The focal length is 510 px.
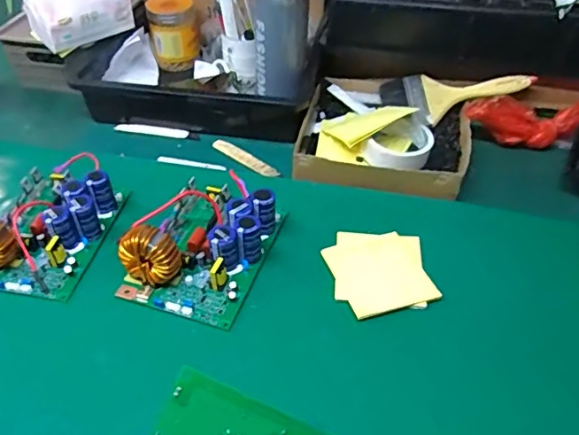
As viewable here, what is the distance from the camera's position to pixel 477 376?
490 millimetres

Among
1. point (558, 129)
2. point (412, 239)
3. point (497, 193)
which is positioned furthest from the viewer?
point (558, 129)

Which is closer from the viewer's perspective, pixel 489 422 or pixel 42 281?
pixel 489 422

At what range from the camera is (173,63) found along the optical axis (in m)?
0.95

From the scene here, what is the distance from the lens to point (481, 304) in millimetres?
550

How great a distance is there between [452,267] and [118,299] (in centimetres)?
37.3

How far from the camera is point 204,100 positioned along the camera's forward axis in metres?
0.78

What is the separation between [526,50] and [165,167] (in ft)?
1.77

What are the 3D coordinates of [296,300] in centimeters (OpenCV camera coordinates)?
(0.6, 9.1, 54.9)

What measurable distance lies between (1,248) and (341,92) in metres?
0.55

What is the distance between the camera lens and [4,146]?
772 mm

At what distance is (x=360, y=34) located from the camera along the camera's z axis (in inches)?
32.61

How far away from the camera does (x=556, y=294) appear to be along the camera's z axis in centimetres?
56.6

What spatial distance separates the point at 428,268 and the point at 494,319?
88 mm

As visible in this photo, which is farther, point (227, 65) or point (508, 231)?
point (227, 65)

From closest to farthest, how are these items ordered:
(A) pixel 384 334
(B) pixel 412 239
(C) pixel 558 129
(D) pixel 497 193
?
(A) pixel 384 334
(B) pixel 412 239
(D) pixel 497 193
(C) pixel 558 129

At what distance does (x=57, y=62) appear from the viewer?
34.70 inches

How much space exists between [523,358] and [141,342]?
0.38m

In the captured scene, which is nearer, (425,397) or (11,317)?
(425,397)

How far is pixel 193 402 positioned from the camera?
320 mm

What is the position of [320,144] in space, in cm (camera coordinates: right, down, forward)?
(4.2, -10.1, 75.6)

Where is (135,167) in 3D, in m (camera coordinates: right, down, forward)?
(-0.225, -0.070, 0.739)

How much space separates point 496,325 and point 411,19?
481 mm
